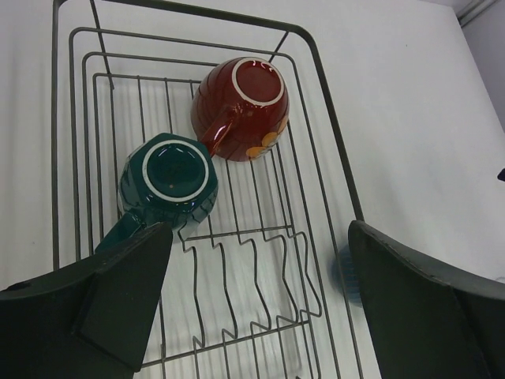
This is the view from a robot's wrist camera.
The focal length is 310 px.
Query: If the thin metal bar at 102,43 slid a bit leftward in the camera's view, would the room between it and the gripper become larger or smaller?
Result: larger
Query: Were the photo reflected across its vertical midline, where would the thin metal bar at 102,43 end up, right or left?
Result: right
